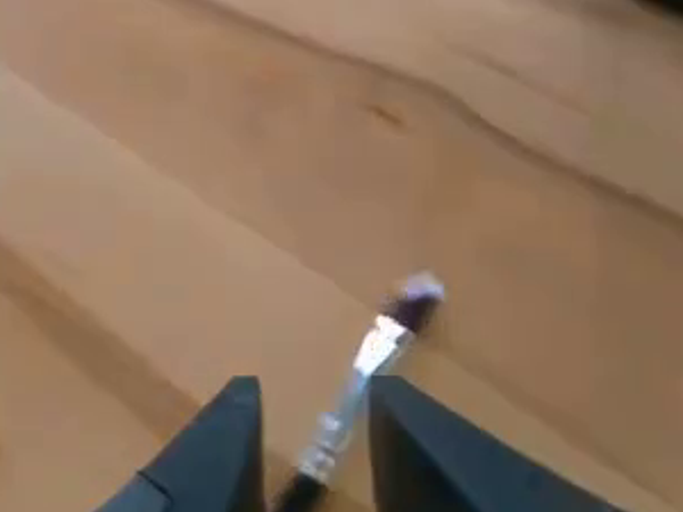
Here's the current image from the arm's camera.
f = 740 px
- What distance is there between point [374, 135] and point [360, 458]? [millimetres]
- Approx. 83 millimetres
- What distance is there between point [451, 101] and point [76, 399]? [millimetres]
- Approx. 127 millimetres
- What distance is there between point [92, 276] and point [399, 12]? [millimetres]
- Approx. 112 millimetres
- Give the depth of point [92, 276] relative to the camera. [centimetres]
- Approx. 20.2 centimetres
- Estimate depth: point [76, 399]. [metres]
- Approx. 0.192 metres
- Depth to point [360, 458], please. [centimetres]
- Approx. 17.4 centimetres
